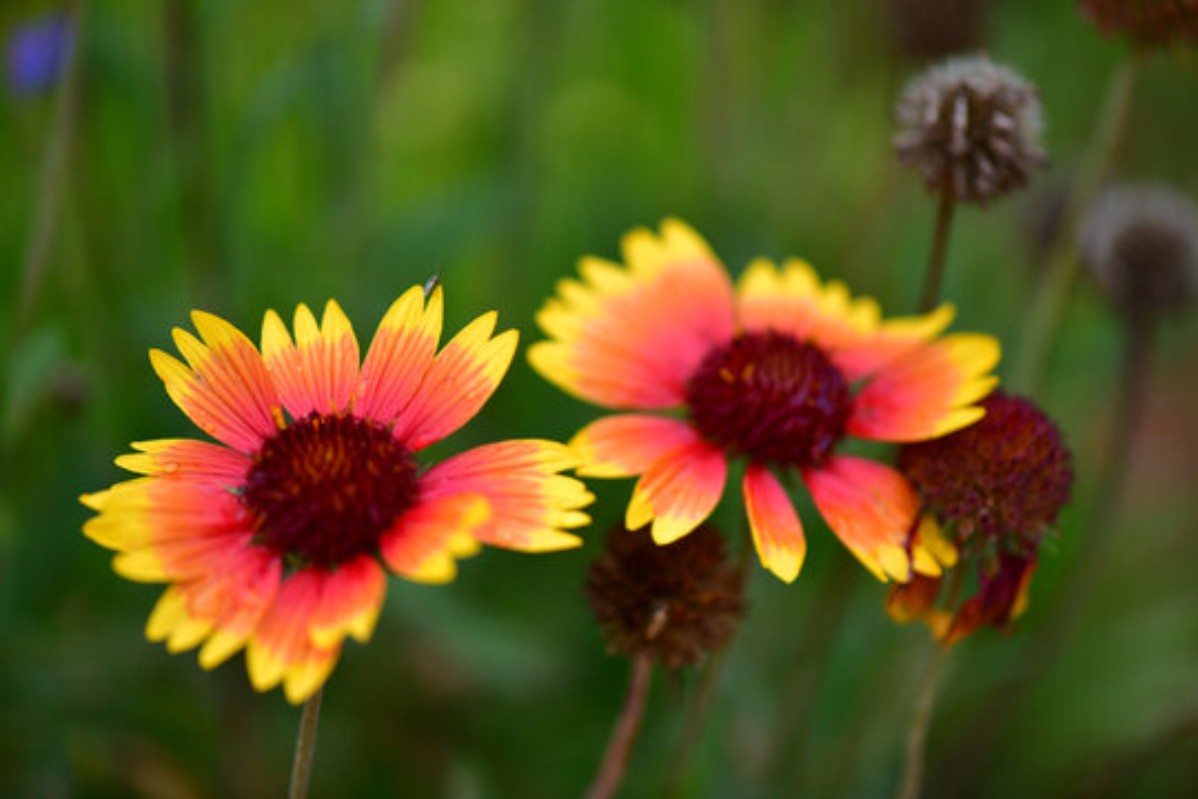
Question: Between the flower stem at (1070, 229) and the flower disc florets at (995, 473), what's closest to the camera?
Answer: The flower disc florets.

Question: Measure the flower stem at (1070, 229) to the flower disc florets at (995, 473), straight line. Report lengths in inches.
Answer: 2.6 in.

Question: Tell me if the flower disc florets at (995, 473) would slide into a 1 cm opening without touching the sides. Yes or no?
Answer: No.

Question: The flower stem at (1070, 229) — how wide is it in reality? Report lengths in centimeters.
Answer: 0.2 cm.

